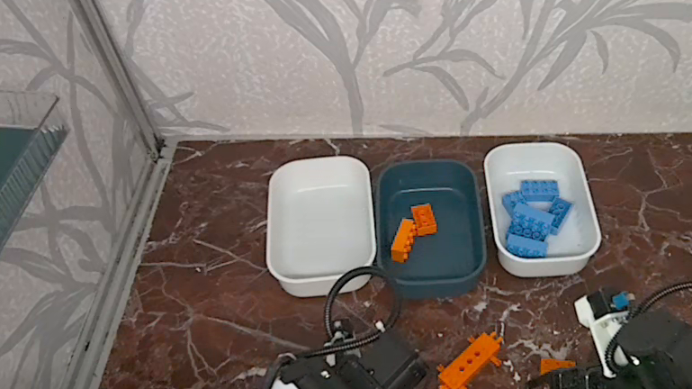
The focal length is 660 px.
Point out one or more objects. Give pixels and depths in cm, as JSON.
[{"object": "blue lego brick held", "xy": [541, 191], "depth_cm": 113.1}, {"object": "blue lego brick", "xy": [516, 205], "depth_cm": 108.1}, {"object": "orange lego brick", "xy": [403, 239], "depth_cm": 105.1}, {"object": "blue lego brick", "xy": [558, 207], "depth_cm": 110.4}, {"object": "long orange lego brick", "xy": [480, 352], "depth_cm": 94.3}, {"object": "teal plastic bin", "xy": [440, 265], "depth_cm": 107.6}]
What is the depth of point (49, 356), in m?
0.962
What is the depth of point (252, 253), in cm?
107.8
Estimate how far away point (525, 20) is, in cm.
108.6
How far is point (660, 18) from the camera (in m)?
1.083
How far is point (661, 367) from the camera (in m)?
0.587
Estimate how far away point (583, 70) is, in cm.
116.5
